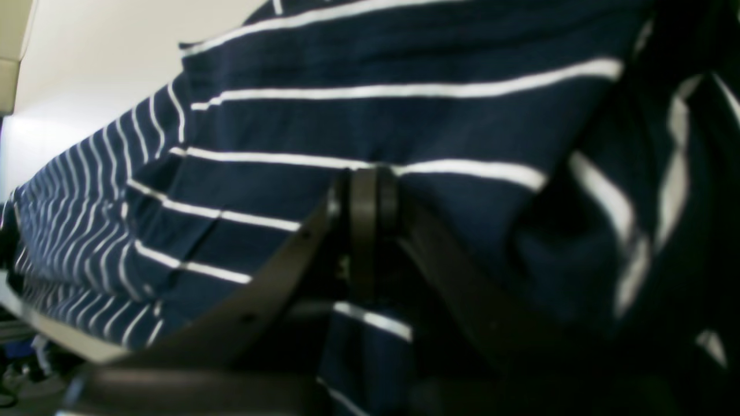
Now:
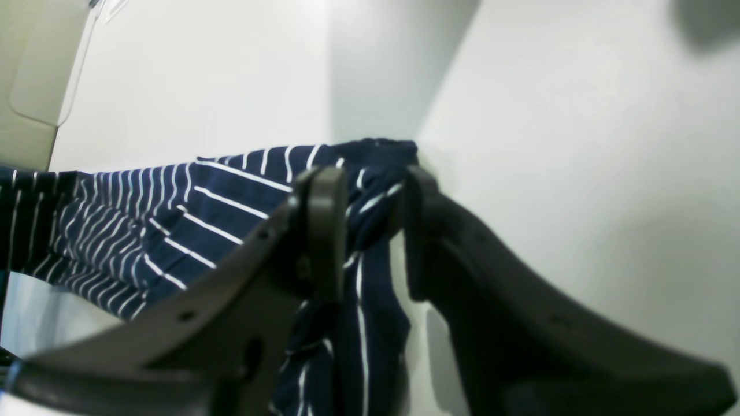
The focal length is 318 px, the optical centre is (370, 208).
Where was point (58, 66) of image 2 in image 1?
out of view
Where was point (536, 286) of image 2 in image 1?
on the gripper
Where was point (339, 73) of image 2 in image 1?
out of view
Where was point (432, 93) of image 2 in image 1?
out of view
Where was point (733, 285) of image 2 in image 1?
out of view
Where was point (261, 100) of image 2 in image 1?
out of view
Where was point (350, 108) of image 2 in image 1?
out of view
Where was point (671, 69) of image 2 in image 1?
out of view
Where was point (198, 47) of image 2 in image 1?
out of view
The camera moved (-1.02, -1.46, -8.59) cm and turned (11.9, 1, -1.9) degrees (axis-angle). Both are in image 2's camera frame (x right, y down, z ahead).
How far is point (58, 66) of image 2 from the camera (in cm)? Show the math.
Same point in image 1: out of view, so can't triangulate
Estimated depth: about 63.6 cm
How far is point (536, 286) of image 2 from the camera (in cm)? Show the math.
Same point in image 1: it moves with the camera, so can't triangulate
Estimated depth: about 6.5 cm
